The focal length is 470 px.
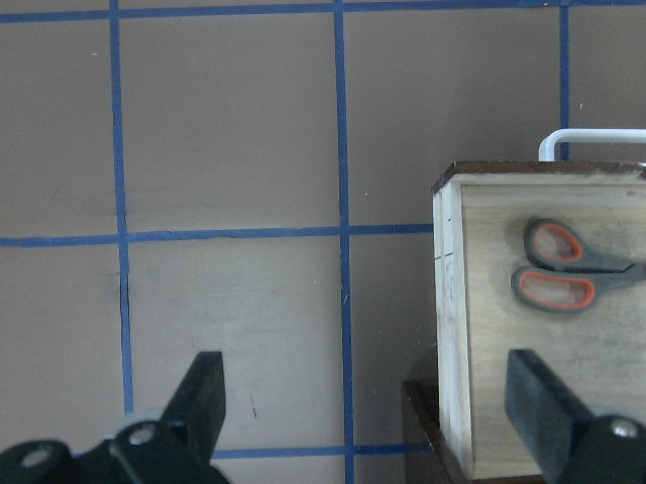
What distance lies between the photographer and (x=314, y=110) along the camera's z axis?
19.93 inches

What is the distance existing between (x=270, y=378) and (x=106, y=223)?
0.799 ft

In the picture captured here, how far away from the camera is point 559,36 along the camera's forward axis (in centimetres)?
50.6

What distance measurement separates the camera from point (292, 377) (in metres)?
0.513

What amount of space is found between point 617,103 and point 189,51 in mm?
464

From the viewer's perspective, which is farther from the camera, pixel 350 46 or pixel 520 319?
pixel 350 46

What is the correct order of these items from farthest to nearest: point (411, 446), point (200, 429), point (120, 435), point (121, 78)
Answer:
point (121, 78)
point (411, 446)
point (200, 429)
point (120, 435)

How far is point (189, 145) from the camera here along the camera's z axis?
50.6 cm

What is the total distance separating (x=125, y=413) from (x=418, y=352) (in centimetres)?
32.5

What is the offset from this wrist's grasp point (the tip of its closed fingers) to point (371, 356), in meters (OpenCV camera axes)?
(0.033, 0.087, 0.354)

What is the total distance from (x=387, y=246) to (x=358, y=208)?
52mm

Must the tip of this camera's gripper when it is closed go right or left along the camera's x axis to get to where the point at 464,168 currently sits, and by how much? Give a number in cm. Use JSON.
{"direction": "right", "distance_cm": 8.6}

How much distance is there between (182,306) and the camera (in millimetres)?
510

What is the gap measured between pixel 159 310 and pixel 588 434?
479 mm

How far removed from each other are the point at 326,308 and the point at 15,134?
0.383 meters

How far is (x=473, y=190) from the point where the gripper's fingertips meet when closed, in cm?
25.8

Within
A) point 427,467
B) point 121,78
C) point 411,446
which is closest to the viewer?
point 427,467

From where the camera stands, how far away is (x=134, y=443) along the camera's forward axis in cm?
9.5

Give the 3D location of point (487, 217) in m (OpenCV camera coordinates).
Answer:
(0.135, -0.020, 0.410)

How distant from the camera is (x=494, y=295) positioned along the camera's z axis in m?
0.401

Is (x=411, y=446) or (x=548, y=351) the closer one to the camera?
(x=548, y=351)

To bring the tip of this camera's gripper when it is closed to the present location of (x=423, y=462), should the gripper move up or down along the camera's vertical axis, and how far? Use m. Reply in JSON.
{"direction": "down", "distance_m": 0.150}

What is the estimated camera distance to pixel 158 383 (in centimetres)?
51.2

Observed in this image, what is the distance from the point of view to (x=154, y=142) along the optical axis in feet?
1.659

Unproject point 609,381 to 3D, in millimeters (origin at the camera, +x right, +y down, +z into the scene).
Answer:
(231, 117, 390)

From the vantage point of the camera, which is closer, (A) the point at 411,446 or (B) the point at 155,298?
(A) the point at 411,446

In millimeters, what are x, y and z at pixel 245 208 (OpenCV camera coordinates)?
(-92, -35, 508)
